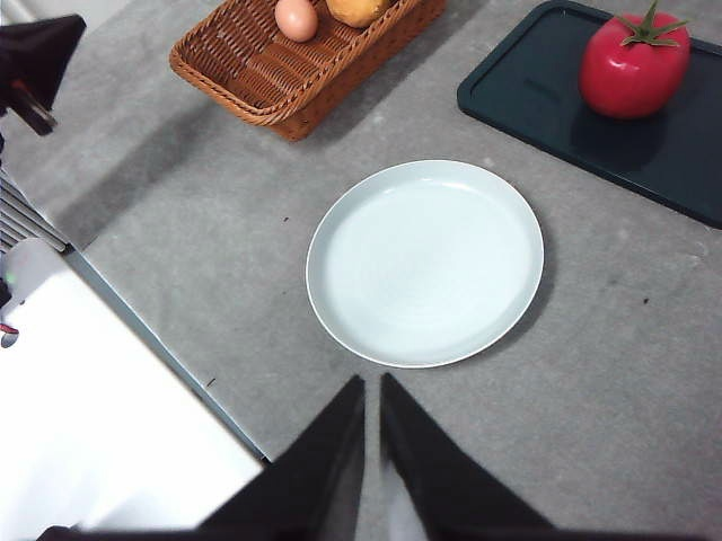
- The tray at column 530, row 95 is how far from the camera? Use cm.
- 46 centimetres
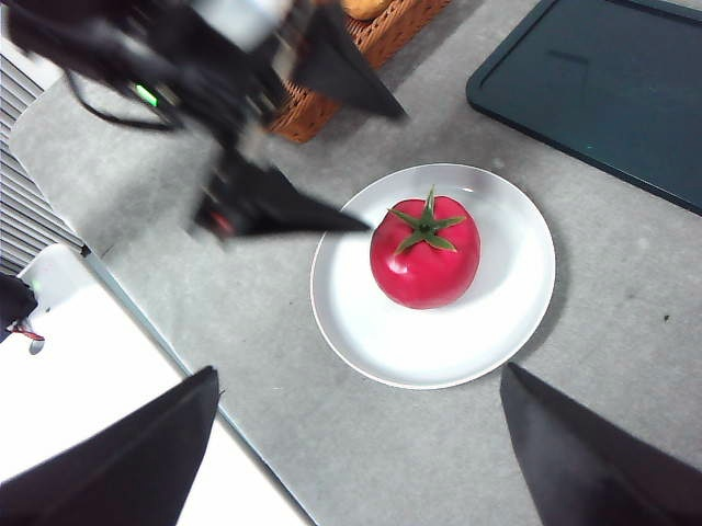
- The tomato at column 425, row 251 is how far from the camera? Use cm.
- 33 centimetres
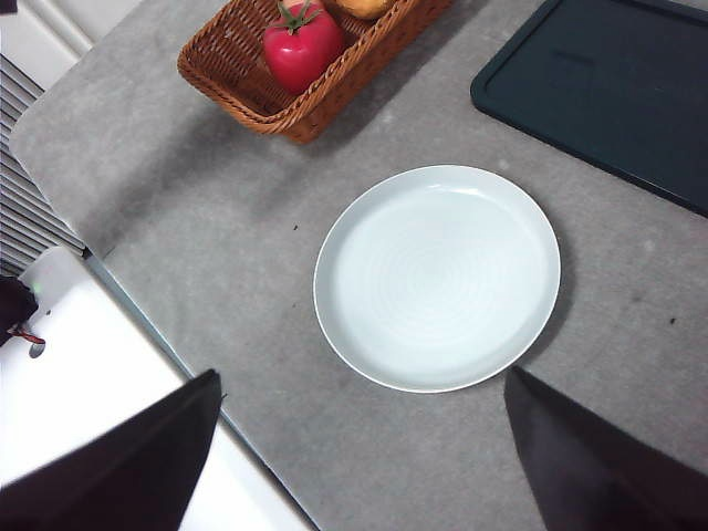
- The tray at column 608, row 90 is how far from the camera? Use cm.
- 40 centimetres
